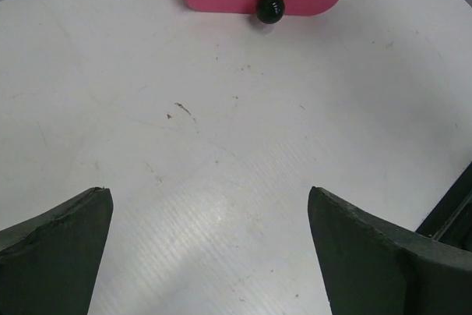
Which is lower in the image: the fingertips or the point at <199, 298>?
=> the point at <199, 298>
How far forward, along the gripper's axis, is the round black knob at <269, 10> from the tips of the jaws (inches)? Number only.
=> 10.1
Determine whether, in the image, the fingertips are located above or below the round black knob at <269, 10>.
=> below
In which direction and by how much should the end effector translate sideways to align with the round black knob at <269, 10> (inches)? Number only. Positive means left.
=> -2.4
